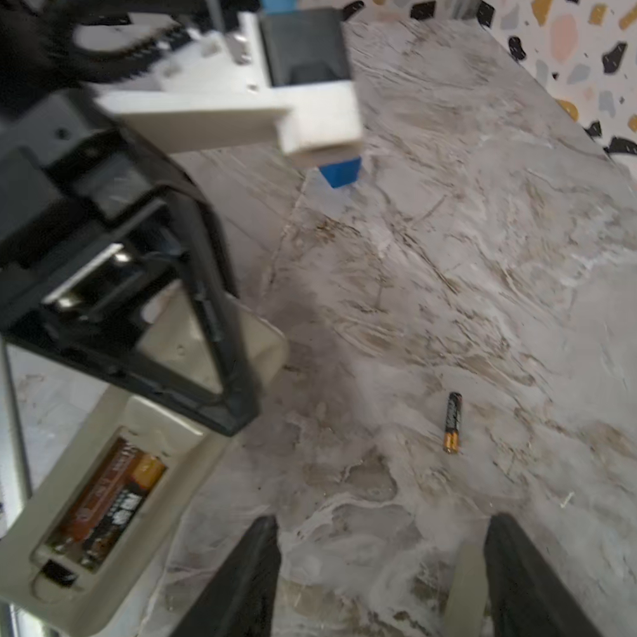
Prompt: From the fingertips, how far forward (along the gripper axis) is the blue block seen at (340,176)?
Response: 371 millimeters

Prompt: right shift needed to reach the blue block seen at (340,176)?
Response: no

